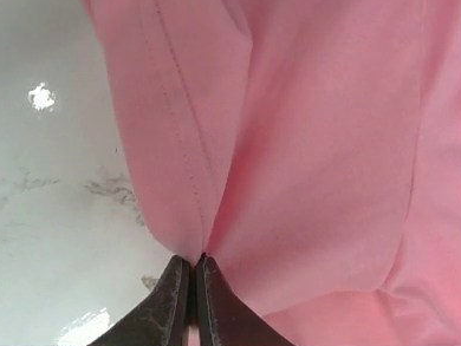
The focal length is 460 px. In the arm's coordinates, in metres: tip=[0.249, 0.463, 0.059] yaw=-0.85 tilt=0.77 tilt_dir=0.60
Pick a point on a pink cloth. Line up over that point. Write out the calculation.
Pink cloth: pixel (346, 93)
Going straight down, the gripper lands at: (188, 258)
Error right in the picture ≈ 0.066 m
Error up in the picture ≈ 0.061 m
Picture right, in the arm's axes = (cos(yaw), sin(yaw)) = (cos(-0.85), sin(-0.85)) = (0.660, -0.751)
Picture up, in the arm's axes = (-sin(yaw), cos(yaw)) = (0.751, 0.660)
Move = error right × picture right + error up × picture up = 0.066 × (0.660, -0.751) + 0.061 × (0.751, 0.660) = (0.089, -0.009) m
Target = tip + move = (0.249, 0.463) + (0.089, -0.009) = (0.338, 0.454) m
Length of the move = √(0.089² + (-0.009)²) = 0.089 m
Lined up before moving (within 0.02 m)? 0.089 ≥ 0.02, so no
